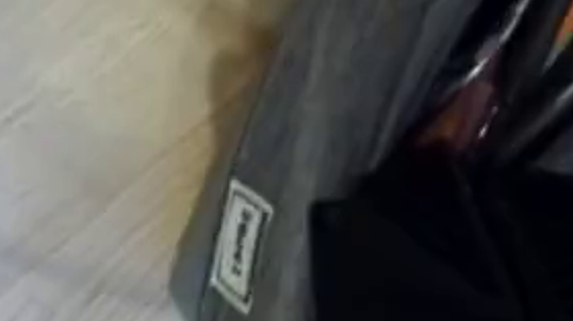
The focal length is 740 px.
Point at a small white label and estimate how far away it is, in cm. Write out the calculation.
Location: (246, 217)
Endpoints: (227, 301), (252, 191)
Apparent size = sqrt((252 - 227)^2 + (301 - 191)^2) = 113 px
Physical size: about 3.7 cm
Distance = focal length * physical size / apparent size = 740 * 3.7 / 113 = 24.2 cm
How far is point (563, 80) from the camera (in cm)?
21.4
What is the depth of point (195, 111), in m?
0.253
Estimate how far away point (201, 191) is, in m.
0.261
